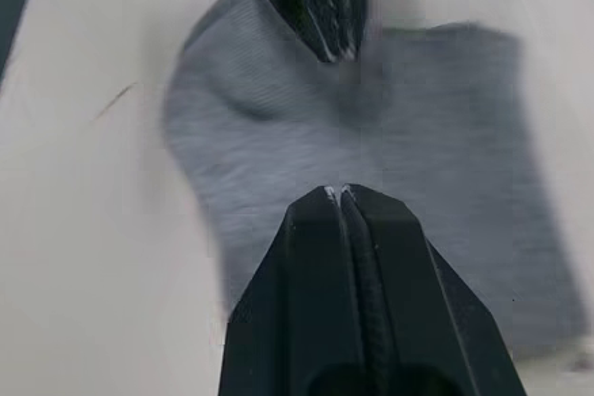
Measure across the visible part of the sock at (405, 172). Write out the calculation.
Physical size ≈ 11.0 cm
Endpoints: (166, 133), (546, 196)
Apparent size = √((546 - 166)² + (196 - 133)²) = 385 px
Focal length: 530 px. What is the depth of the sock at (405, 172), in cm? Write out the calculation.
Distance = focal length · physical size / apparent size = 530 · 11.0 / 385 = 15.1 cm
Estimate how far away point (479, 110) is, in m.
0.156
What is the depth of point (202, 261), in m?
0.138
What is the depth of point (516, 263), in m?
0.132
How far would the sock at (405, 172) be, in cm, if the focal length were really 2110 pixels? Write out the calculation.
Distance = focal length · physical size / apparent size = 2110 · 11.0 / 385 = 60.3 cm
